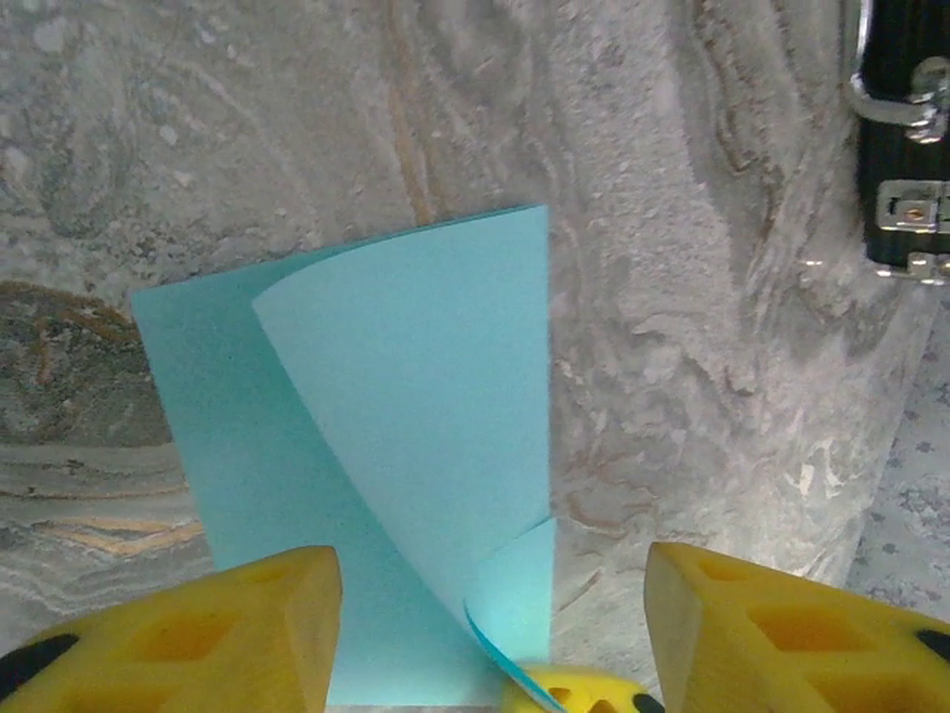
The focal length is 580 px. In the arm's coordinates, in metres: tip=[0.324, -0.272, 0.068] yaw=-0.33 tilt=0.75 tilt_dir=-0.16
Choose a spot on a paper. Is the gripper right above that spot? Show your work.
Paper: pixel (354, 389)
Going straight down, the gripper lands at: (328, 456)
Error right in the picture ≈ 0.008 m
Error up in the picture ≈ 0.014 m
Picture right, in the arm's axes = (cos(yaw), sin(yaw)) = (cos(-0.33), sin(-0.33)) = (0.946, -0.324)
Picture up, in the arm's axes = (-sin(yaw), cos(yaw)) = (0.324, 0.946)
Move = error right × picture right + error up × picture up = 0.008 × (0.946, -0.324) + 0.014 × (0.324, 0.946) = (0.012, 0.011) m
Target = tip + move = (0.324, -0.272) + (0.012, 0.011) = (0.336, -0.261) m
Length of the move = √(0.012² + 0.011²) = 0.016 m
Lined up (within 0.02 m)? 0.016 < 0.02, so yes
